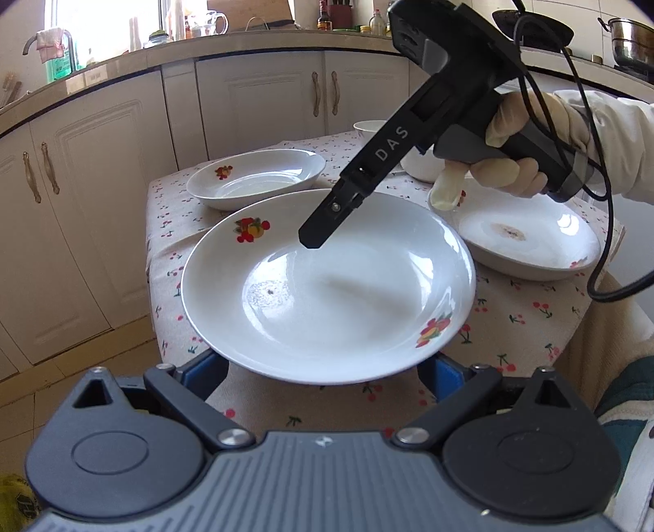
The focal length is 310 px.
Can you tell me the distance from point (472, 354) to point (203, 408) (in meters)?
0.15

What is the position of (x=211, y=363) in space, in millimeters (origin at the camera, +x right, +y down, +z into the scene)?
(-48, 37, 120)

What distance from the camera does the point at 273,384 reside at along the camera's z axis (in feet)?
0.53

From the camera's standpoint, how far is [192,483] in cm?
4.3

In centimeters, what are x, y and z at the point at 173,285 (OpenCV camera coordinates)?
(-12.8, 0.8, 23.8)

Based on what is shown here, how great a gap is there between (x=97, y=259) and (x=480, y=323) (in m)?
0.88

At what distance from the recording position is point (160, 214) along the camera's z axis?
1.180 ft

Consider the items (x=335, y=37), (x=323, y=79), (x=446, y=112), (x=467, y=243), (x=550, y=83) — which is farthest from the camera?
(x=323, y=79)

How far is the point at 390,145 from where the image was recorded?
0.13m

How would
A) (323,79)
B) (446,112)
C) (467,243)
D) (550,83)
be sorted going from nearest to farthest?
(446,112) < (467,243) < (550,83) < (323,79)

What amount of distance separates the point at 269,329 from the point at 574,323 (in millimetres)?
216

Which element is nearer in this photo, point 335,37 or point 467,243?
point 467,243

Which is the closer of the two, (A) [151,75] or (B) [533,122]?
(B) [533,122]

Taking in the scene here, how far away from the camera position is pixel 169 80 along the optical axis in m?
0.56

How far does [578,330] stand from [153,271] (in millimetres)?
373

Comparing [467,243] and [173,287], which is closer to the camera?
[467,243]

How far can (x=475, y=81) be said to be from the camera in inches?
4.68

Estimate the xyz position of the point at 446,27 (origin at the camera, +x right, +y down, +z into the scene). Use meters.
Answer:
(0.063, -0.128, 0.109)

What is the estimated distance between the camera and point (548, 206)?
0.27 meters

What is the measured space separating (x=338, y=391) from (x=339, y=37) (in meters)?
0.91

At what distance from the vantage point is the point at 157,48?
0.47 metres

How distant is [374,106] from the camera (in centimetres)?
92.8

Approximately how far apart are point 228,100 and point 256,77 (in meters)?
0.10
